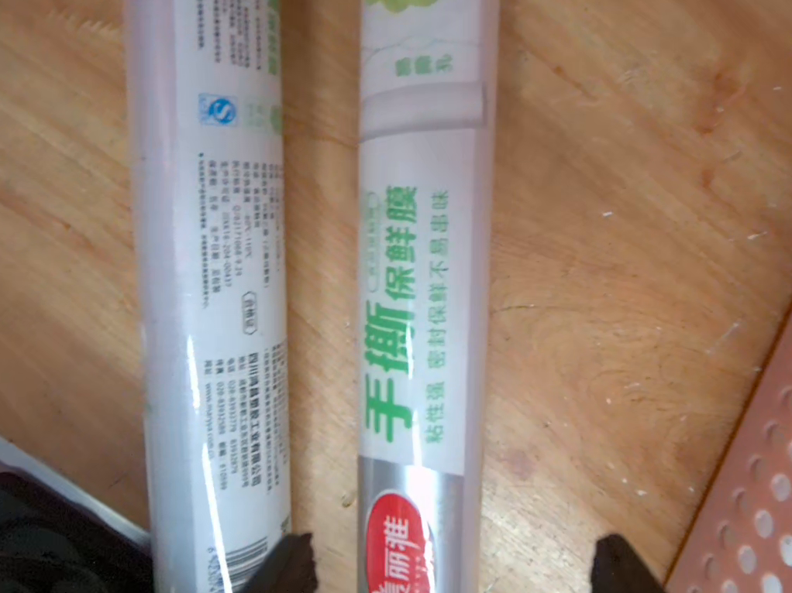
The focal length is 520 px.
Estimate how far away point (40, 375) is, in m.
0.214
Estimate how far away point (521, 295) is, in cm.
22.3
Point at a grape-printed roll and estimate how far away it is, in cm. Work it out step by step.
Location: (418, 297)
Endpoints: (358, 249), (488, 251)
Apparent size = sqrt((488 - 358)**2 + (251 - 249)**2) = 130 px
True size ~ 4.5 cm
Distance = focal length * true size / apparent size = 520 * 4.5 / 130 = 18.0 cm
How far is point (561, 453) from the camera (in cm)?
23.2
